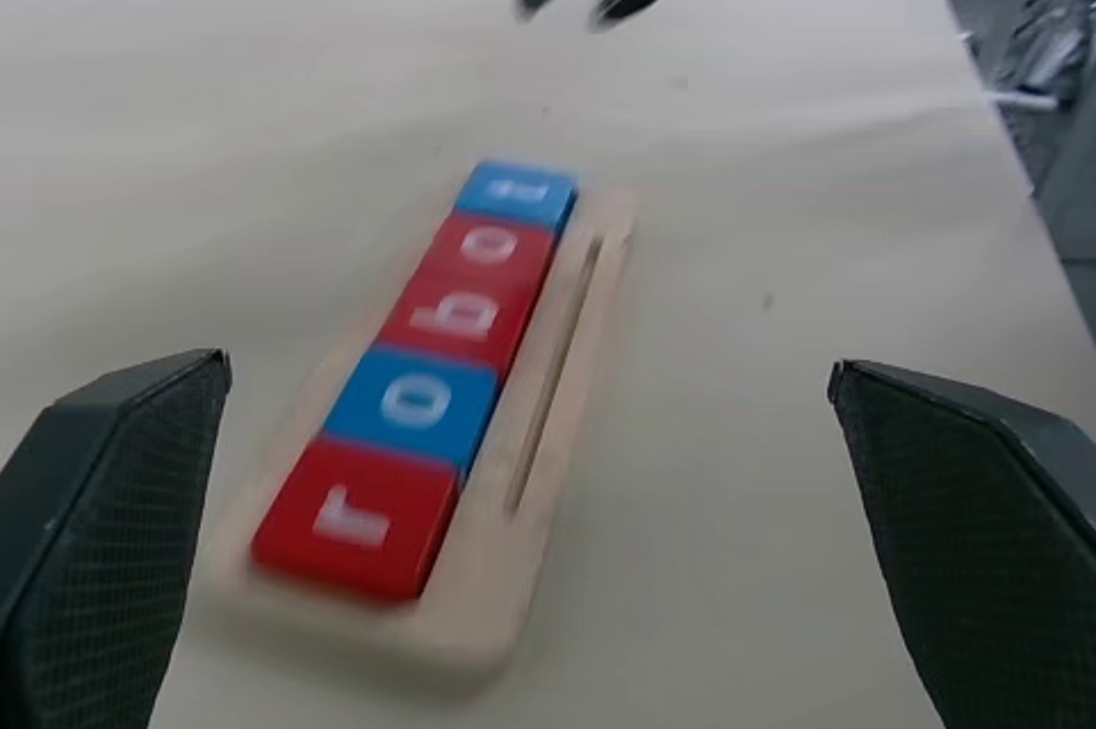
Prompt: Dragging both straight at the camera, does the block at (356, 520) reach it before the blue tile at (502, 190)?
Response: yes

Prompt: If the gripper traveled in a straight line from the camera to each object, which trip would be longer, the blue tile at (502, 190) or the block at (356, 520)?
Response: the blue tile

Prompt: Which side of the photo is the block at (356, 520) on, right or left?
Response: left

